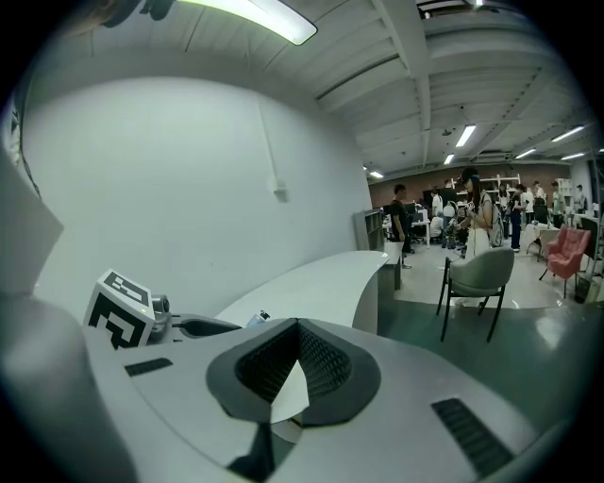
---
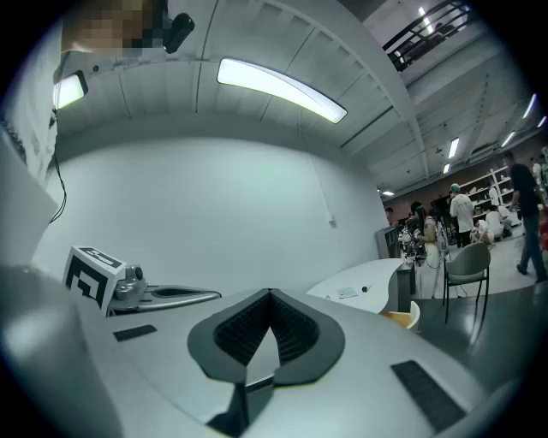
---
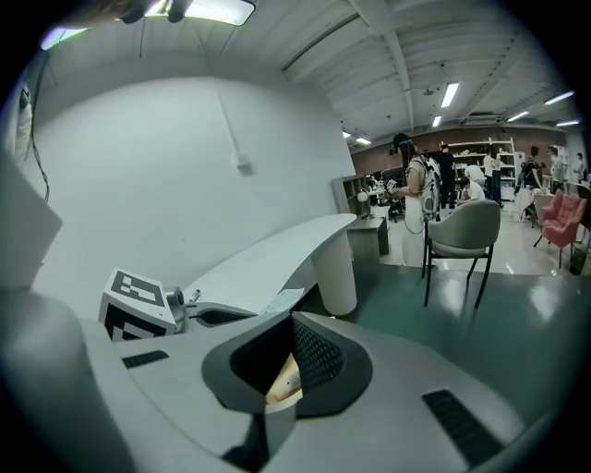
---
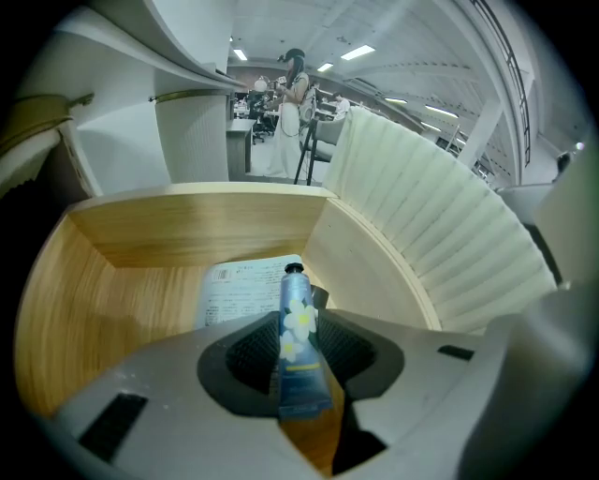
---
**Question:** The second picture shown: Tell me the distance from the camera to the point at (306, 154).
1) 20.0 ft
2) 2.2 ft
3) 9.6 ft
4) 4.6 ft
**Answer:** 4

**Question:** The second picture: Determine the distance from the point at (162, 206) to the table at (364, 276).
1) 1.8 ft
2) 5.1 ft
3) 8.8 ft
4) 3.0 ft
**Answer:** 2

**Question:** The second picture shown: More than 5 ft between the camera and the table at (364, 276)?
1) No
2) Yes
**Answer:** 1

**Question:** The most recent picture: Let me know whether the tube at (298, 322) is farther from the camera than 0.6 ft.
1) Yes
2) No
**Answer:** 2

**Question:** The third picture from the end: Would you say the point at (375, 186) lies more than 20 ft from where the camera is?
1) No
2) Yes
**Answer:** 1

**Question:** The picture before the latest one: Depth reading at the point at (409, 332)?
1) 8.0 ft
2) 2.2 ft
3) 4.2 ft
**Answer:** 2

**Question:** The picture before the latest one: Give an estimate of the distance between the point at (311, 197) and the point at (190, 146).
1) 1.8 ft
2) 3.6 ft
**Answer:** 2

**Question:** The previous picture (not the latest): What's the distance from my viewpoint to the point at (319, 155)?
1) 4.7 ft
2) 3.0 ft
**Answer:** 1

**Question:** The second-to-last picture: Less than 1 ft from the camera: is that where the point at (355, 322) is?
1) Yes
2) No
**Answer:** 2

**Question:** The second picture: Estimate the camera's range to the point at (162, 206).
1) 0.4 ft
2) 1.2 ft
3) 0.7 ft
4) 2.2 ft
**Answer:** 4

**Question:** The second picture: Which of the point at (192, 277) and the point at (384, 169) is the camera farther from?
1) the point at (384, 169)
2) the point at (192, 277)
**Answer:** 1

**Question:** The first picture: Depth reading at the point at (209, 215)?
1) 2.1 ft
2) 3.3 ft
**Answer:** 1

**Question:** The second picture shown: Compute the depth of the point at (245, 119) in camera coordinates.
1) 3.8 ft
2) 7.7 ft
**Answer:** 1

